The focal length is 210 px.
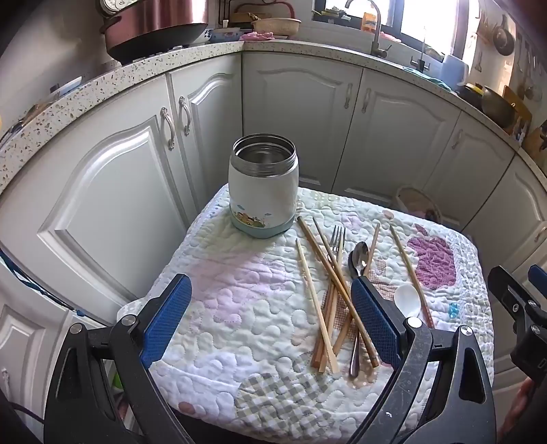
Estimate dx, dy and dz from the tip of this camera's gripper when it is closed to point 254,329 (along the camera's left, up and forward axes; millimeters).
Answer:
(19, -93, 101)

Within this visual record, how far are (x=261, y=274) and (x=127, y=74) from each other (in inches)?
15.14

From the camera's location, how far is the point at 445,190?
0.790 meters

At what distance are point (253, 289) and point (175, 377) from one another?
15.6 cm

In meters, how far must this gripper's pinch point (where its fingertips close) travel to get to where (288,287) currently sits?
0.149

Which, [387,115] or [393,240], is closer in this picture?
[393,240]

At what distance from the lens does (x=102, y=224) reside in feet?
0.947

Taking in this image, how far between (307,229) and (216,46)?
548mm

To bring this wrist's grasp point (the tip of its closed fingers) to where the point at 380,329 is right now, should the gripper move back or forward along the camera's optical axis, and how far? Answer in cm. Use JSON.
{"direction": "back", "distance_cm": 5.5}

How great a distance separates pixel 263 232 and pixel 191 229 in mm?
124

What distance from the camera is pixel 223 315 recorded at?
0.241 metres

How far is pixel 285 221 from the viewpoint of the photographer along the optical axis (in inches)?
12.35

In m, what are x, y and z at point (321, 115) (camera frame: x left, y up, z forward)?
(-0.206, 0.432, 0.748)

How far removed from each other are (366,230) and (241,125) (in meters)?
0.750

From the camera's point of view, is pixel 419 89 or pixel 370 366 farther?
pixel 419 89

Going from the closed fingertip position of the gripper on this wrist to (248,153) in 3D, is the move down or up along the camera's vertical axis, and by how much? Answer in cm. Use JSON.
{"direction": "up", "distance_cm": 13.3}

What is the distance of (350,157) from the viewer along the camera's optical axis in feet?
2.823

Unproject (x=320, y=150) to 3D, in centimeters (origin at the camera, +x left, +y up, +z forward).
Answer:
(-22.0, 32.2, 87.7)

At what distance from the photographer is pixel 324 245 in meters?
0.316

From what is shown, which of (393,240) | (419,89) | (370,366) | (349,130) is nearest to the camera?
(370,366)

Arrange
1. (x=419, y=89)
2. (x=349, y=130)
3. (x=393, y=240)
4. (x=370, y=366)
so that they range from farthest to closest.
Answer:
1. (x=349, y=130)
2. (x=419, y=89)
3. (x=393, y=240)
4. (x=370, y=366)

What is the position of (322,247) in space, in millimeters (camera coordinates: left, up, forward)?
(-80, -37, 314)

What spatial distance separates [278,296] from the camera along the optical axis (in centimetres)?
26.1

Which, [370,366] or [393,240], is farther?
[393,240]

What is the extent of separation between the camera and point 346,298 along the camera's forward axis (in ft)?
0.807

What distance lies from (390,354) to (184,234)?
2.074 feet

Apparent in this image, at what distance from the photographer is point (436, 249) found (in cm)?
31.2
